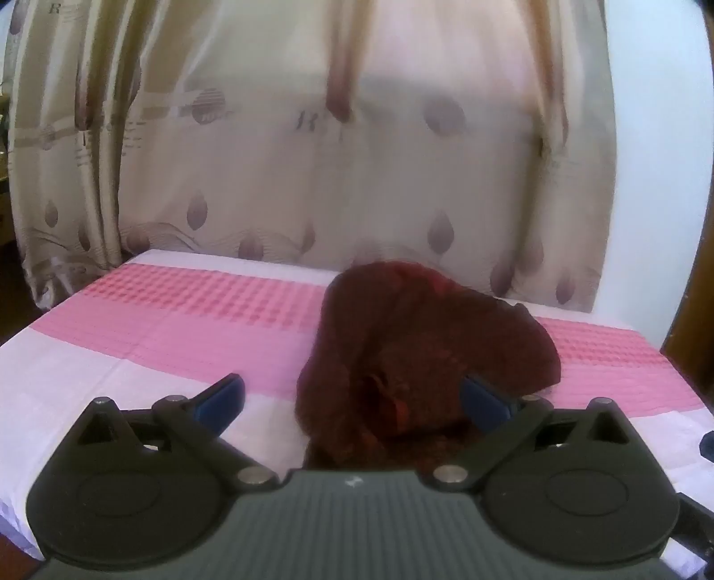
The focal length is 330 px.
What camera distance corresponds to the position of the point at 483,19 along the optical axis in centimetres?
40.8

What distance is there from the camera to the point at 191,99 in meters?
0.501

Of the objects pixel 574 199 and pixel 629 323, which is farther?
pixel 629 323

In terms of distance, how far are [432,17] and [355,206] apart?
0.383 meters

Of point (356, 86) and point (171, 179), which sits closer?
point (356, 86)

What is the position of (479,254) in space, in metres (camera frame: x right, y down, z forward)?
(0.232, -0.077, 0.615)

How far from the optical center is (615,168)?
479mm

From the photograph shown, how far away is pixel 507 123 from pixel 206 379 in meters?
0.616

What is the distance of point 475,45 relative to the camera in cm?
43.6

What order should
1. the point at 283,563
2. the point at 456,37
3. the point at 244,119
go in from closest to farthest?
the point at 283,563 → the point at 456,37 → the point at 244,119

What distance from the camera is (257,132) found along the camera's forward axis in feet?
1.766

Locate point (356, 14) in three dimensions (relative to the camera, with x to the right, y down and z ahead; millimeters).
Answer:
(-4, -461, 409)

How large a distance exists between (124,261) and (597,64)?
1.065 metres

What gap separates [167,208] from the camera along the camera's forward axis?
1.982 feet

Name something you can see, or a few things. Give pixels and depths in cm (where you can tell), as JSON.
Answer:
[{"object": "curtain", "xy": [313, 178], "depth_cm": 57.0}, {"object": "dark red garment", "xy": [402, 352]}, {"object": "bed", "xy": [178, 321]}]

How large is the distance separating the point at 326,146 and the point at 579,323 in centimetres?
63.0

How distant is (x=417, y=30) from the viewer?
43.1 cm

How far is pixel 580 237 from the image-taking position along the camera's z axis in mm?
546
